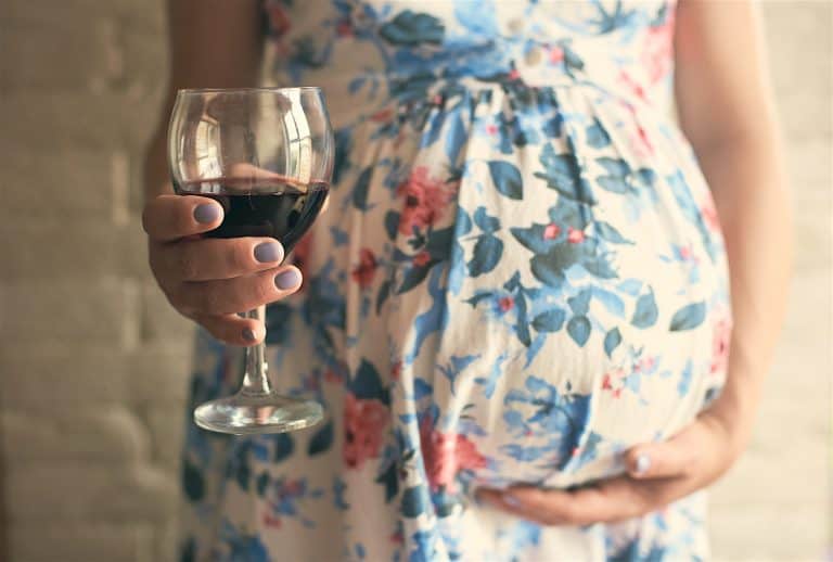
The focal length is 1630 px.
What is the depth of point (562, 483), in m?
1.003
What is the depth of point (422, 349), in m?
0.951
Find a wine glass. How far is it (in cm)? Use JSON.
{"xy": [256, 202], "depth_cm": 83.1}
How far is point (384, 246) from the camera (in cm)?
97.4
